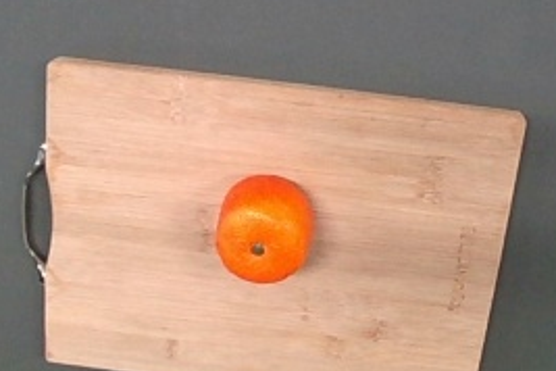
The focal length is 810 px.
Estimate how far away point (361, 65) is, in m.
0.556
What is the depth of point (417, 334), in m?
0.600
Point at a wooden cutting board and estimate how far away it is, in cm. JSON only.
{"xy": [377, 322], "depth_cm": 59.8}
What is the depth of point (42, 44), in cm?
56.0
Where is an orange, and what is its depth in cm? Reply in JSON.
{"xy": [263, 236], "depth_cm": 51.4}
